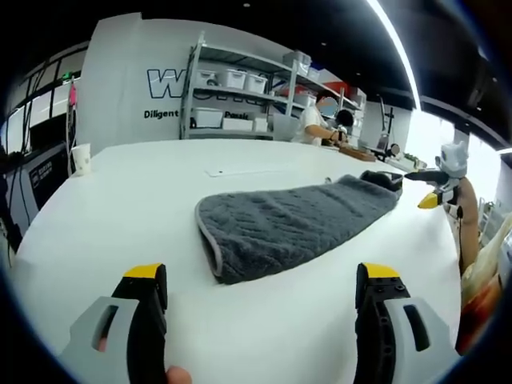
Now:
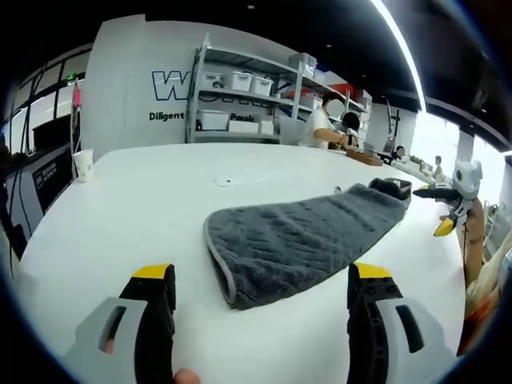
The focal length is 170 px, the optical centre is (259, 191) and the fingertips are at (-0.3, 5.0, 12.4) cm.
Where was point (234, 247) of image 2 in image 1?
[223, 227]
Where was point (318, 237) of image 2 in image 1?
[305, 220]
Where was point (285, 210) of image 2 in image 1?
[274, 196]
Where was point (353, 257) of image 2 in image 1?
[340, 239]
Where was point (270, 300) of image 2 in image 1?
[257, 275]
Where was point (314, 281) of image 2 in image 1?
[301, 258]
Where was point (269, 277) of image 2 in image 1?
[255, 252]
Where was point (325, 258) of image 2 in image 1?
[311, 238]
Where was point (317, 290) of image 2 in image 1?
[304, 268]
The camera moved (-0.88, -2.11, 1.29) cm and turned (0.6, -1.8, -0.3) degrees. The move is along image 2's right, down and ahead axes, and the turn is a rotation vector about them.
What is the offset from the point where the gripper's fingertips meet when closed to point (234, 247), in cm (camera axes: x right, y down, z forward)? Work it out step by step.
Match in image 1: (223, 227)
Lens distortion: too large to triangulate
Depth: about 19.7 cm
Right of the camera: about -3.0 cm
Down from the camera: about 6.8 cm
From the fingertips = (right, down, depth) - fingertips = (-3.0, 6.8, 19.7) - (-0.3, 5.0, 12.4) = (-2.7, 1.8, 7.3) cm
Is that point where the fingertips would close? no
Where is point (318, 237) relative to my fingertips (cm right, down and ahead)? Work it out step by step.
Match in image 1: (305, 220)
Lens distortion: too large to triangulate
Depth: about 23.4 cm
Right of the camera: about 8.6 cm
Down from the camera: about 6.7 cm
From the fingertips = (right, down, depth) - fingertips = (8.6, 6.7, 23.4) - (-0.3, 5.0, 12.4) = (8.9, 1.7, 11.0) cm
Is that point where the fingertips would close? no
